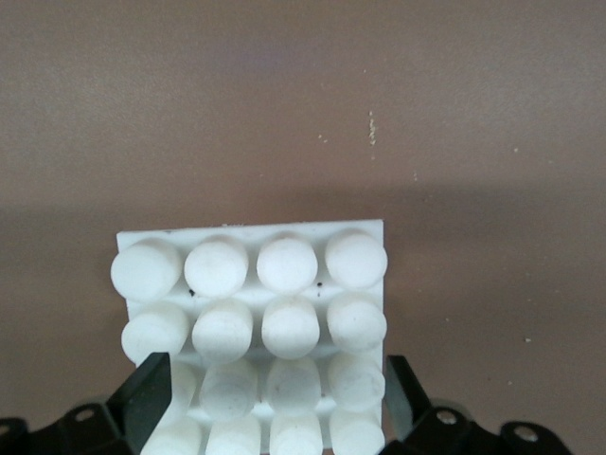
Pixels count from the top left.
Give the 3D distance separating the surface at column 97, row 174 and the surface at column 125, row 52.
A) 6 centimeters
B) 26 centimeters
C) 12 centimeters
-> A) 6 centimeters
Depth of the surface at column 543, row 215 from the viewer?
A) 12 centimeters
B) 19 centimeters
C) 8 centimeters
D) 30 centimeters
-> B) 19 centimeters
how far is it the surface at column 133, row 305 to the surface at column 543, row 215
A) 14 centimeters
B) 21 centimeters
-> B) 21 centimeters
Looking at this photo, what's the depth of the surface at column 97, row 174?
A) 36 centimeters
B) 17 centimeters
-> B) 17 centimeters
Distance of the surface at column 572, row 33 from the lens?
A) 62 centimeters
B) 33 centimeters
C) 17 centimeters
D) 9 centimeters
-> C) 17 centimeters
